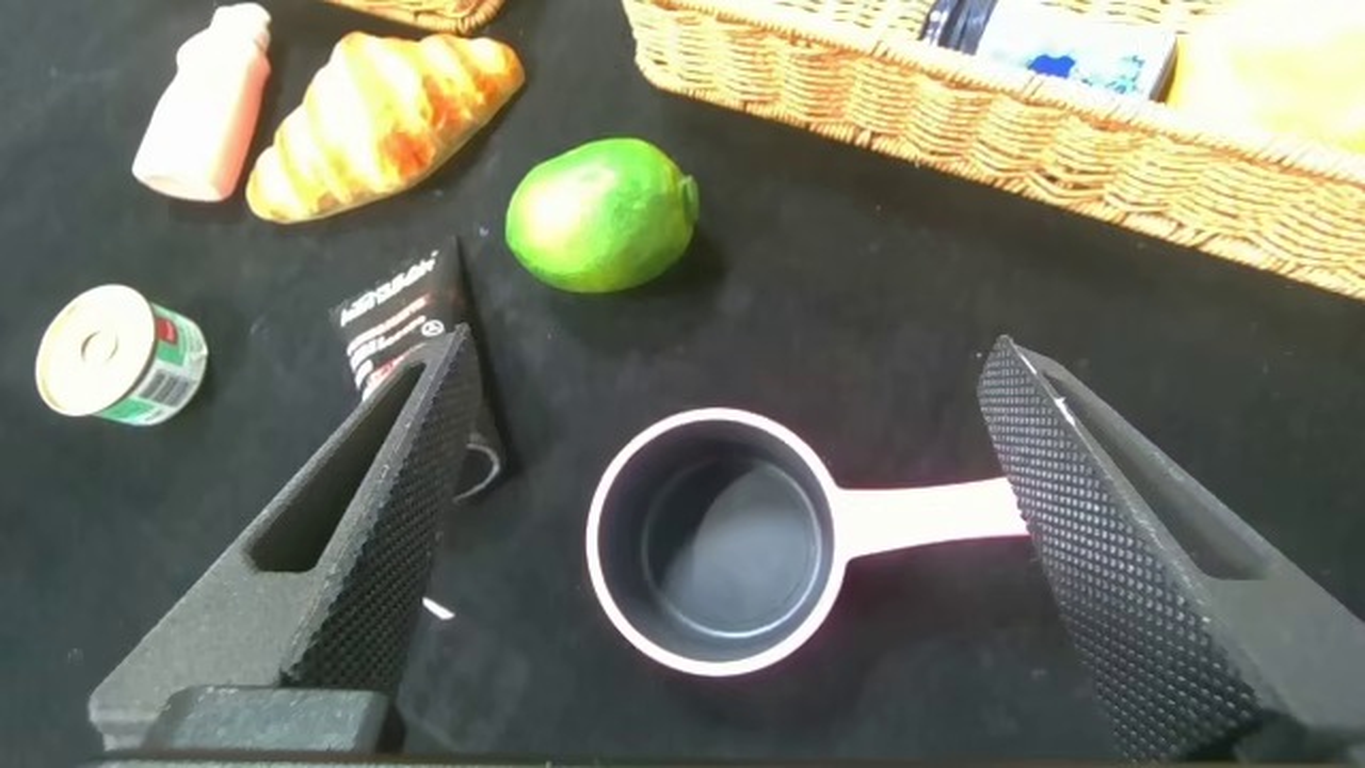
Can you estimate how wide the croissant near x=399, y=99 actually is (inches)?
2.7 inches
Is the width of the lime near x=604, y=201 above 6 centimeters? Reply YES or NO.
YES
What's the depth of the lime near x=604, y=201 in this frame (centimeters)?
26.9 centimeters
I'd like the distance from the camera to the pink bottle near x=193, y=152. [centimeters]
36.7 centimeters
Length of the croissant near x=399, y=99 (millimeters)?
135 millimeters
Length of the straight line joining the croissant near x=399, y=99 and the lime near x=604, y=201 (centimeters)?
13.9 centimeters
